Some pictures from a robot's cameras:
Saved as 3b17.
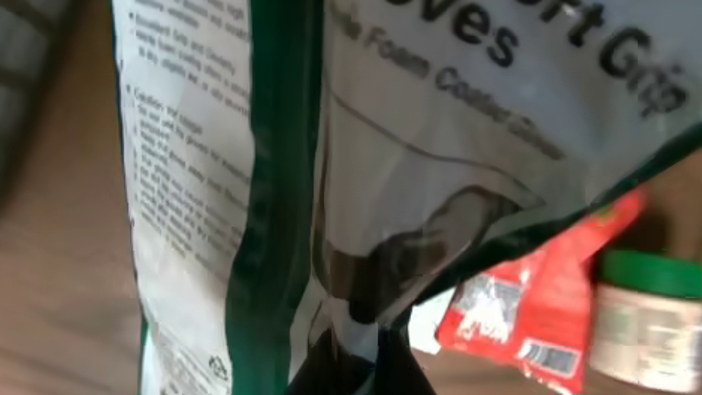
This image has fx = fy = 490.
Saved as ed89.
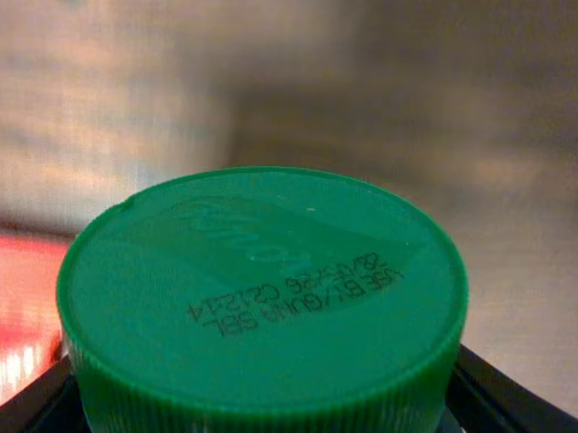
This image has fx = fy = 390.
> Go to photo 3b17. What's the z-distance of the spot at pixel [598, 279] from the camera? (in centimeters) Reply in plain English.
The distance from the camera to the spot at pixel [598, 279] comes out to 32.9 centimetres.
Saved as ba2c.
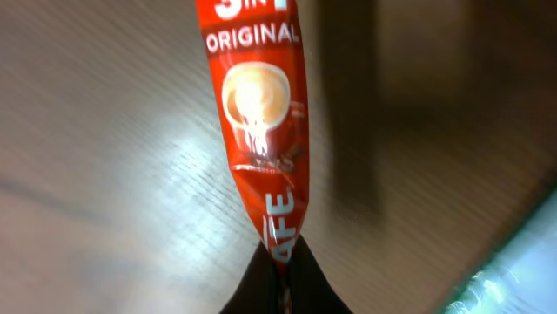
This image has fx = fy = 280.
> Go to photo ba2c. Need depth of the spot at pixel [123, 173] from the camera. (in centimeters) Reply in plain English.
The picture puts the spot at pixel [123, 173] at a depth of 15.4 centimetres.
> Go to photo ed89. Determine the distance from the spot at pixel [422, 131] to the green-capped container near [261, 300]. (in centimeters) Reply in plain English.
The distance separating the spot at pixel [422, 131] and the green-capped container near [261, 300] is roughly 11.5 centimetres.
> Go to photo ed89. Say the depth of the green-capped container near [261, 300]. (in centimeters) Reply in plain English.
The green-capped container near [261, 300] appears at a camera distance of 5.6 centimetres.
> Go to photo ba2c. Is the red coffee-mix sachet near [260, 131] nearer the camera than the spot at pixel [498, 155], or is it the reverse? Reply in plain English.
Comparing the red coffee-mix sachet near [260, 131] with the spot at pixel [498, 155], the nearer to the camera is the red coffee-mix sachet near [260, 131].
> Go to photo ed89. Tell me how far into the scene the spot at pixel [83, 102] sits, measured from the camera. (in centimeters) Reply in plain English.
The range from the camera to the spot at pixel [83, 102] is 13.7 centimetres.
